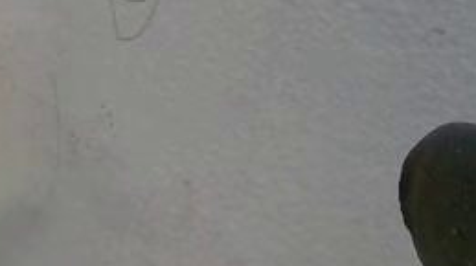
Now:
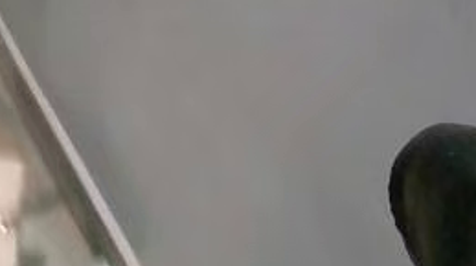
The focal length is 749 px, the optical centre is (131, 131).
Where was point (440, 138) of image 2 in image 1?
on the gripper
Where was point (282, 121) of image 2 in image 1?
out of view
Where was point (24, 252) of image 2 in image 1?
out of view
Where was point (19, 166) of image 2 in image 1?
out of view
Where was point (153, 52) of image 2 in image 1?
out of view
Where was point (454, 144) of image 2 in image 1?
on the gripper
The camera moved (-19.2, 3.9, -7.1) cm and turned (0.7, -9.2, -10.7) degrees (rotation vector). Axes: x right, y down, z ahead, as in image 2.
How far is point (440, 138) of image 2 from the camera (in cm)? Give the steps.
Same point in image 1: it moves with the camera, so can't triangulate
Estimated depth ≈ 9.5 cm
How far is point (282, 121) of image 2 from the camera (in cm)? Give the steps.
Same point in image 1: out of view, so can't triangulate
Estimated depth ≈ 59.7 cm
